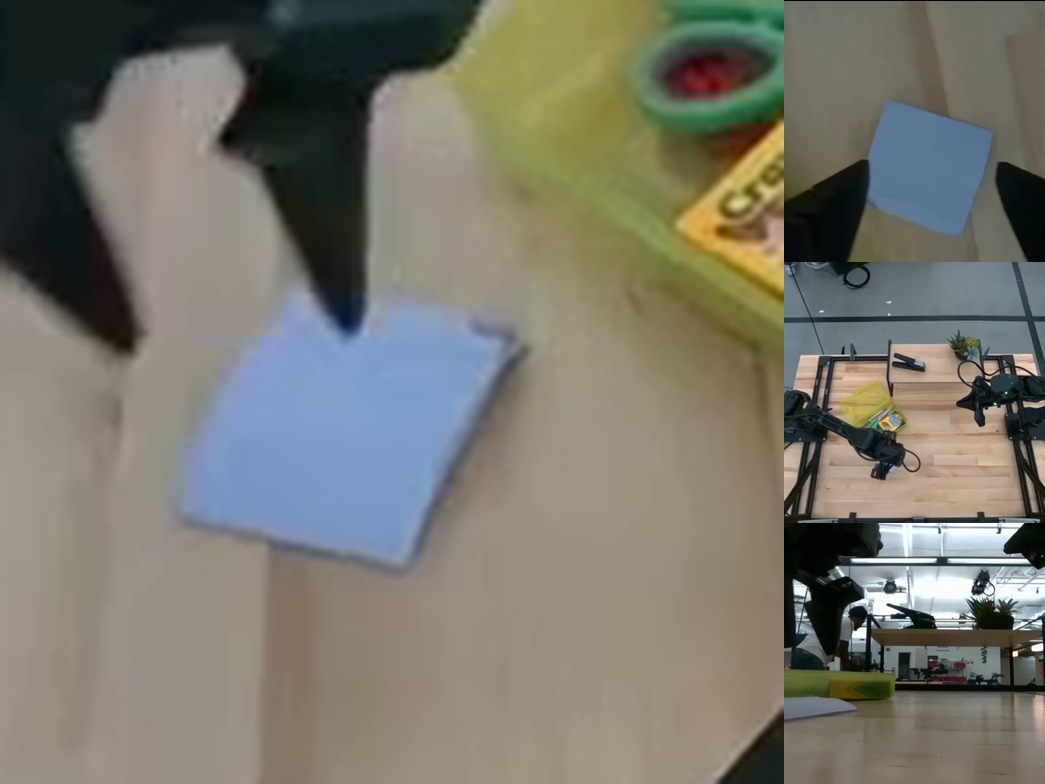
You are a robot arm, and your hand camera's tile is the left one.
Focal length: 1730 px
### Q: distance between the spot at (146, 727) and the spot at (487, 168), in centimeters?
19.3

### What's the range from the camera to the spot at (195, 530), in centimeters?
50.2

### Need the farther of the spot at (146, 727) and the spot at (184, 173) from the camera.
spot at (184, 173)

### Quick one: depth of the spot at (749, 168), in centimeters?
44.7

